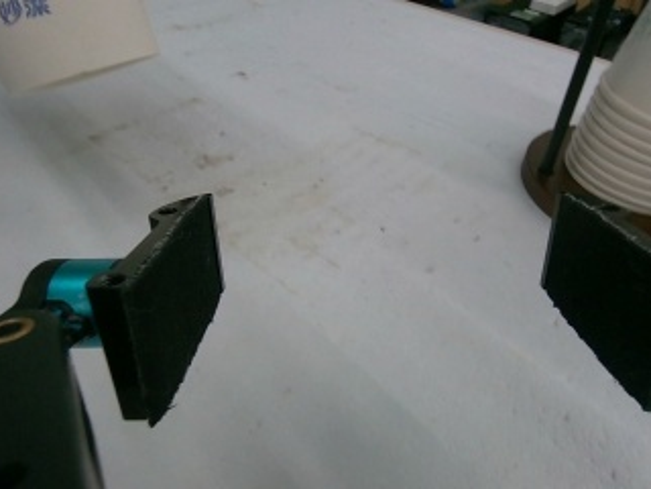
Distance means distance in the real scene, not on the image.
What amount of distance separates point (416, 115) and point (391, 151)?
5.1cm

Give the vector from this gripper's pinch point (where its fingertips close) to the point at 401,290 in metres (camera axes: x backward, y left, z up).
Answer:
(-0.072, -0.017, -0.013)

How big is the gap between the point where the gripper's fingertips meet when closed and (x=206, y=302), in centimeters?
4.3

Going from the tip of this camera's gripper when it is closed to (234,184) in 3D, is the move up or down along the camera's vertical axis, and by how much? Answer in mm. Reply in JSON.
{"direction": "up", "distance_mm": 38}

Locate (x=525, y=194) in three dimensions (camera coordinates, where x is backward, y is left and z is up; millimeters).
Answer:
(-232, -108, 27)

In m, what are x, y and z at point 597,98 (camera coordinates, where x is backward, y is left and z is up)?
(-0.204, -0.130, 0.070)

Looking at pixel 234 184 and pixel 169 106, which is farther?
pixel 169 106

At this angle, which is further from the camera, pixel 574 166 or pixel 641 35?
pixel 574 166

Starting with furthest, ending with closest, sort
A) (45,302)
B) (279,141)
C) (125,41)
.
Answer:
(279,141), (125,41), (45,302)

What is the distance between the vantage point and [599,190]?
0.210 meters

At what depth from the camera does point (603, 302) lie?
0.084m

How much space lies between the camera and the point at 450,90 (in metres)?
0.321

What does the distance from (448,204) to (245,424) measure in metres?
0.144

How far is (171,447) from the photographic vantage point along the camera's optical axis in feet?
0.453

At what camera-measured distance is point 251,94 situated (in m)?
0.311

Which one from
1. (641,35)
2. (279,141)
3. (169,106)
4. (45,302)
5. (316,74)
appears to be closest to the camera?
(45,302)

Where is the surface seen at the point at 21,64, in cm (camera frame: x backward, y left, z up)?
(-14.5, 9.7, 5.8)

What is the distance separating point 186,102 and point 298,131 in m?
0.084

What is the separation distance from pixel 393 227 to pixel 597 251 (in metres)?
0.128

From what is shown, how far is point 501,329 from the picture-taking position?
170mm

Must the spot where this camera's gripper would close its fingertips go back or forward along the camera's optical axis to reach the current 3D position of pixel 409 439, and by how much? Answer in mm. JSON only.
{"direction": "forward", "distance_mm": 28}

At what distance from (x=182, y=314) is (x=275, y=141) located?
194 millimetres

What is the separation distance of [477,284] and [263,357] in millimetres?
94

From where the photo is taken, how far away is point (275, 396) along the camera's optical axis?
0.492ft

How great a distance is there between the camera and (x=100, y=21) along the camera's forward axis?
0.479 feet

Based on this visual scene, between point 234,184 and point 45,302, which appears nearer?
point 45,302

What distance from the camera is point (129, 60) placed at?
15.5 cm
